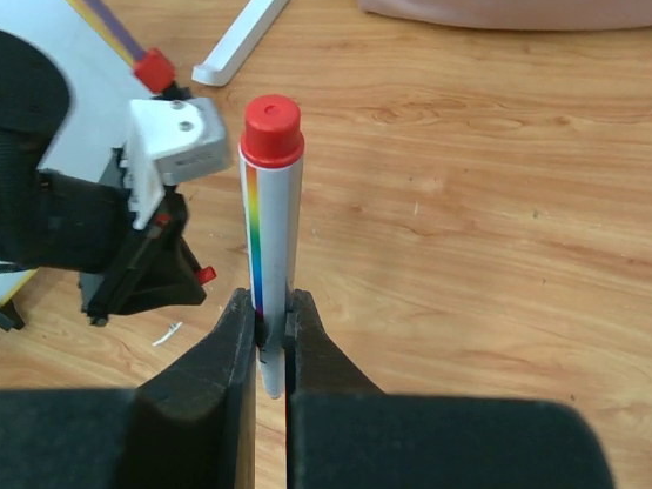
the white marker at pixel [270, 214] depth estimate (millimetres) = 92
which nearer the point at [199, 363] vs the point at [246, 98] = point at [199, 363]
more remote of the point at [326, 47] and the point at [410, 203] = point at [326, 47]
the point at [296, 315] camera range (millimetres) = 119
